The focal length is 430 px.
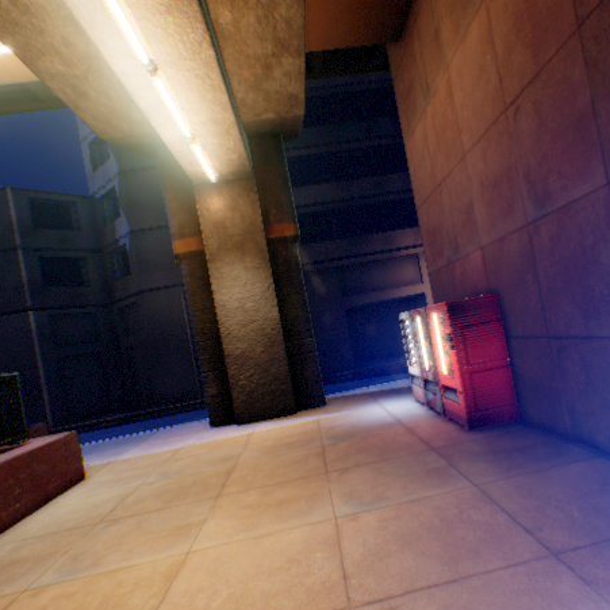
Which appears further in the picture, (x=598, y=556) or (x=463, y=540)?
(x=463, y=540)

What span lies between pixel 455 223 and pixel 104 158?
913 inches

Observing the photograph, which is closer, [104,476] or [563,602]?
[563,602]

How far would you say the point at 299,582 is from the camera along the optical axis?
333 cm

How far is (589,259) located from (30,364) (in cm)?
2435

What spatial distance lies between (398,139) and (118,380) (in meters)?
19.9

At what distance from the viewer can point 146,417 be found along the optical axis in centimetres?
2025

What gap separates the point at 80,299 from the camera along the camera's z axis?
24149mm

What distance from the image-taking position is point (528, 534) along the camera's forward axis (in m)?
3.21

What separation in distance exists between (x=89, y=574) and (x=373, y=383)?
13.2 metres

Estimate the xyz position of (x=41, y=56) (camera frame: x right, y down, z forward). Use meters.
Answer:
(-3.94, -3.76, 7.27)

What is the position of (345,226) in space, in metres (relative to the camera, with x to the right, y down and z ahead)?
(2.30, -4.19, 23.47)

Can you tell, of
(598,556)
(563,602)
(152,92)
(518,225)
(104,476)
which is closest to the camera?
(563,602)

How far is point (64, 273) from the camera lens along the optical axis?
80.2ft

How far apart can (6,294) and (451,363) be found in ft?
74.7

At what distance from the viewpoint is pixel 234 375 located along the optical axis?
11.0 meters

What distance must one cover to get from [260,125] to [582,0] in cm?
766

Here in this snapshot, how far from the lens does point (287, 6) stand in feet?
22.2

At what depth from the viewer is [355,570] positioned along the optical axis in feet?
10.9

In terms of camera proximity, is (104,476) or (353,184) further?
(353,184)

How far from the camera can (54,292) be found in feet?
76.8

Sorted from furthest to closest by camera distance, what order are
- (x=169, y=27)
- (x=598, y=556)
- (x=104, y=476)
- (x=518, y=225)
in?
1. (x=104, y=476)
2. (x=169, y=27)
3. (x=518, y=225)
4. (x=598, y=556)

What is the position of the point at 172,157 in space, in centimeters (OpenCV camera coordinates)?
(-333, -376, 1180)
